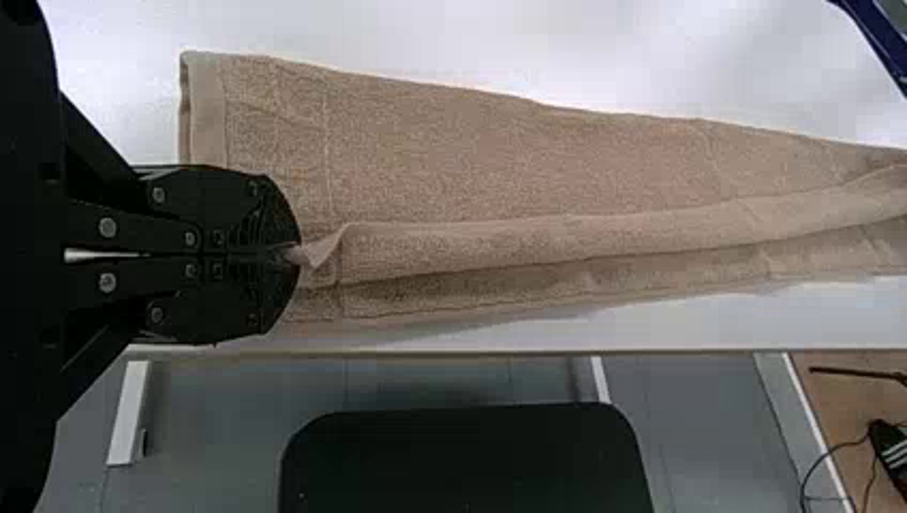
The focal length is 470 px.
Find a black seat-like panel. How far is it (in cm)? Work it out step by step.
Location: (465, 458)
Edge pixels: (283, 457), (640, 457)
Size in pixels = 640 - 283 = 357 px
Actual size ≈ 57.4 cm
Distance from the camera = focal length * actual size / size in pixels = 470 * 57.4 / 357 = 75.6 cm
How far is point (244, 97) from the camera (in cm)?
25.5
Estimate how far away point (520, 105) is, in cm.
34.1
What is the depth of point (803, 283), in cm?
39.8
